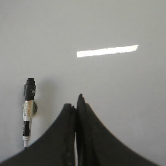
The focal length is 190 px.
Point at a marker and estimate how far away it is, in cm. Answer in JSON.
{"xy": [28, 107], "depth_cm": 35.9}
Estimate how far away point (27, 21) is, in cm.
38.1
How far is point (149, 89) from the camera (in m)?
0.394
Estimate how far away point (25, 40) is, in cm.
38.2
